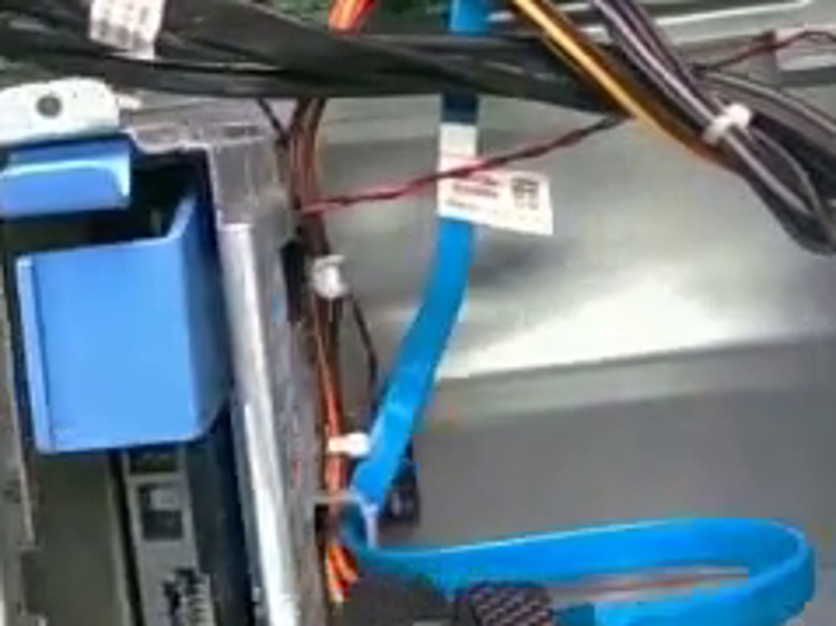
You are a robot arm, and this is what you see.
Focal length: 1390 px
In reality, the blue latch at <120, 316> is 1 inch wide.
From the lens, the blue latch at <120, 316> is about 7 inches away.
